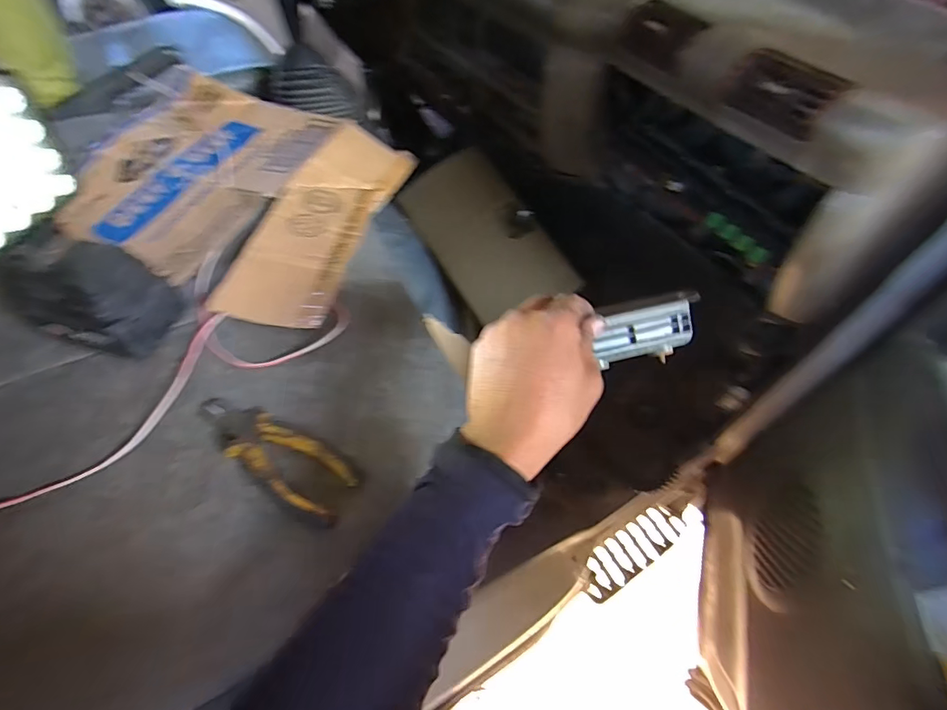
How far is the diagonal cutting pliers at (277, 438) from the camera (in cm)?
37.1
